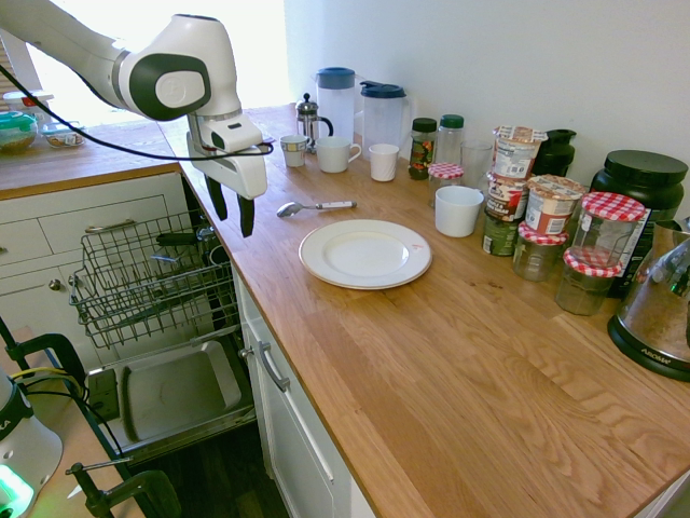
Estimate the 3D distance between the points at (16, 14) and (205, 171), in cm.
32.1
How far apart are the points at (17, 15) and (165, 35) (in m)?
0.16
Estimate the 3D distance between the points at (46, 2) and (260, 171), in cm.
32.8
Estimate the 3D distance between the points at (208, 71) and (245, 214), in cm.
23.3
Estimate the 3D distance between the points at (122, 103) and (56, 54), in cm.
9.3
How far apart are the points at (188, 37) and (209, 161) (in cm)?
20.3
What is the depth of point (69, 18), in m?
0.54
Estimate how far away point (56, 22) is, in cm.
52.9
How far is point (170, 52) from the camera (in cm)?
55.2
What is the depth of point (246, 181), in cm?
65.0
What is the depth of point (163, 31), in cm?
56.5
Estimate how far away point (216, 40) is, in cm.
58.7
